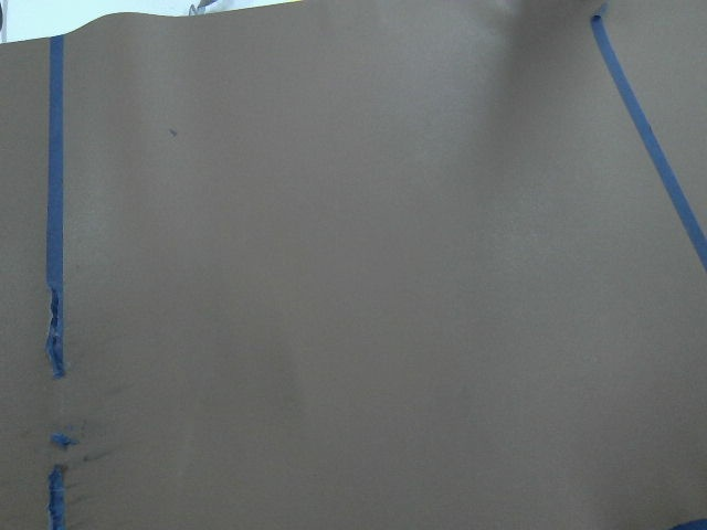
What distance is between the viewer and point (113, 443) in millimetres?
279

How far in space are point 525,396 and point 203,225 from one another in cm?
21.9

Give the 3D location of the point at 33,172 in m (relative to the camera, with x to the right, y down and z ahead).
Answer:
(-0.212, -0.063, 0.339)

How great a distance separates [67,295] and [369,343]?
0.602ft

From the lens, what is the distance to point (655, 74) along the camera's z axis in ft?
1.23

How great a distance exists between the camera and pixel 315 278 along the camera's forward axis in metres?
0.31

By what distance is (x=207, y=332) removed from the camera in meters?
0.30

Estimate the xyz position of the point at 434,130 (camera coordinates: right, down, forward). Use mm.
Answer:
(56, -95, 354)

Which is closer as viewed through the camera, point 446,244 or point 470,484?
point 470,484

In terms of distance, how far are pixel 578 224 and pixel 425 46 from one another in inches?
6.75

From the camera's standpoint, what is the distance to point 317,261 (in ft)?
1.04

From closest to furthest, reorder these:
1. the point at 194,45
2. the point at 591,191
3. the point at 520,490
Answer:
1. the point at 520,490
2. the point at 591,191
3. the point at 194,45

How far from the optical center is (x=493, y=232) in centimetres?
32.7

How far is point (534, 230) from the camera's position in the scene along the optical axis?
0.33m

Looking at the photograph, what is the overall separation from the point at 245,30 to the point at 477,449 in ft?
1.09

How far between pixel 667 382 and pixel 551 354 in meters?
0.07

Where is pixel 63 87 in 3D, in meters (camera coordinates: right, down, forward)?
(-0.206, -0.128, 0.363)

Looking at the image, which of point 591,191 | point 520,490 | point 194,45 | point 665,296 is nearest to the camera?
point 520,490

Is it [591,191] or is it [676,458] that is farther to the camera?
[591,191]

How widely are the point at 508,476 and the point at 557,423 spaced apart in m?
0.04

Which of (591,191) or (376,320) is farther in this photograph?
(591,191)

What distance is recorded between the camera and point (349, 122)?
0.36m

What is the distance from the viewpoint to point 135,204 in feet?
1.08
